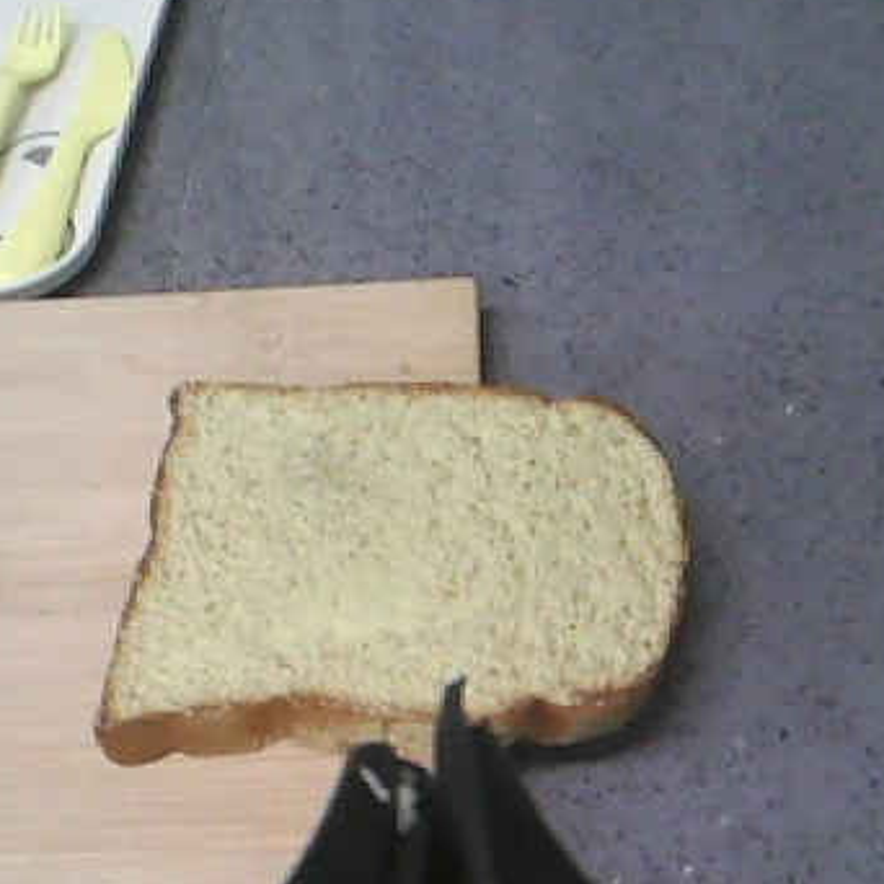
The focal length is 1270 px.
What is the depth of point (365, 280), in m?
0.442
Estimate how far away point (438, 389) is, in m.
0.358
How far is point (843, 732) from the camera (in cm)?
31.6
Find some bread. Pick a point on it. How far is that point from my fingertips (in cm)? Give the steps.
Where the fingertips would meet: at (435, 838), depth ≈ 11.7 cm
Bread: at (363, 546), depth ≈ 32.6 cm
Ahead = object depth - fingertip depth = 32.6 - 11.7 = 20.9 cm
Right of the fingertips ≈ -1.3 cm
Down from the fingertips ≈ -1.7 cm
Straight-line distance = √(ahead² + right² + down²) = √(20.9² + (-1.3)² + (-1.7)²) = 21.0 cm
